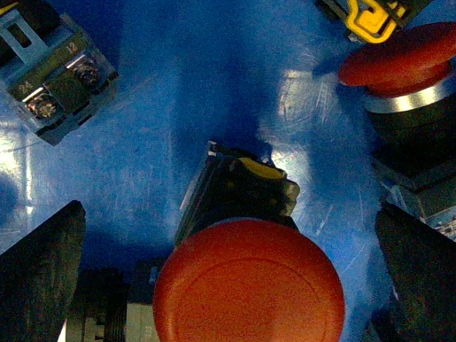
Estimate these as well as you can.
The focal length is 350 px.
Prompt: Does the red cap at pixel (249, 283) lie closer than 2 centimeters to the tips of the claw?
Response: No.

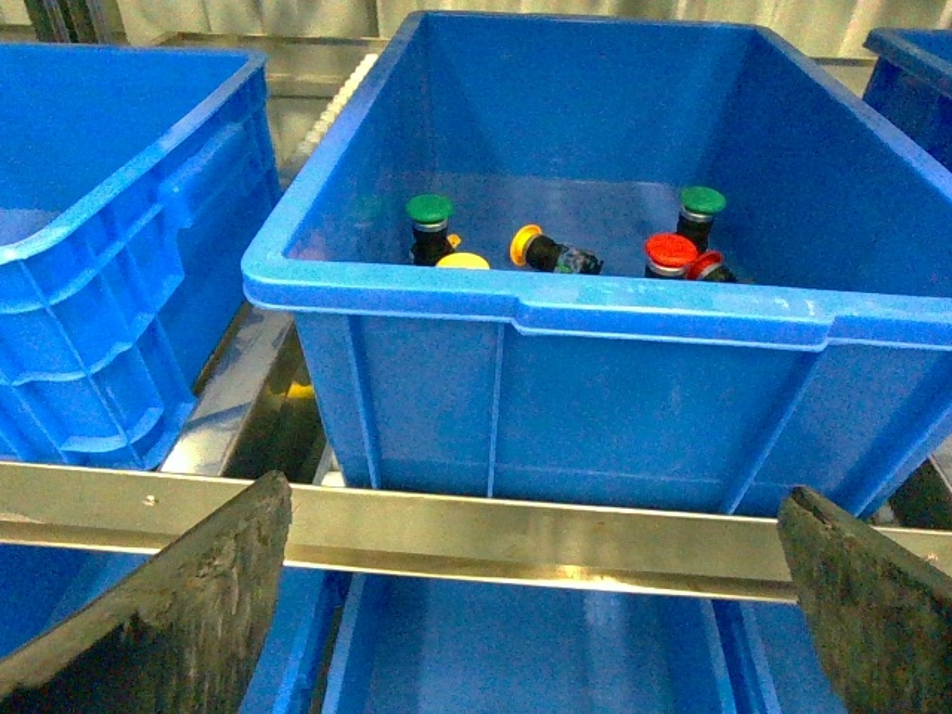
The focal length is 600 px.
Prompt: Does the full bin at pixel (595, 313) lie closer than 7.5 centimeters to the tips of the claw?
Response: No.

